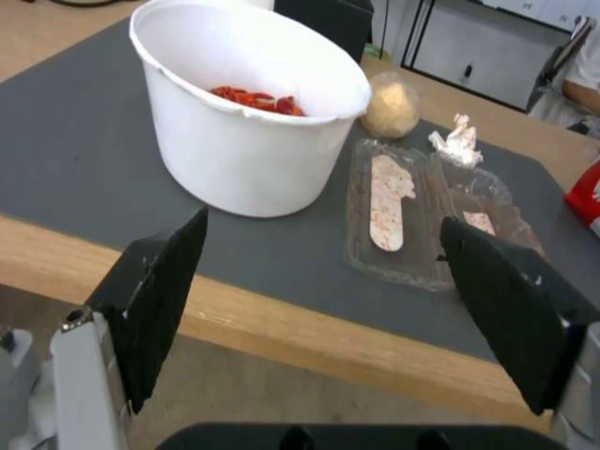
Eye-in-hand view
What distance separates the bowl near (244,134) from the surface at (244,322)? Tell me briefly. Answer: roughly 4.1 in
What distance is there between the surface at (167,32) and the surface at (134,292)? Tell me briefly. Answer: 12.2 in or so.
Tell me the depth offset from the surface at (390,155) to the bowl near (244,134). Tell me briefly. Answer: Just about -7.3 in.
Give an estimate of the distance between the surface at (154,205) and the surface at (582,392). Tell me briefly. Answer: Roughly 11.1 in in a straight line.
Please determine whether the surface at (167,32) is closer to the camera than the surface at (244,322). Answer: no
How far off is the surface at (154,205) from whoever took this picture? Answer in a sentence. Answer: Its depth is about 10.6 in.
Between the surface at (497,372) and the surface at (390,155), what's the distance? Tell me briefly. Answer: Around 9.2 in.
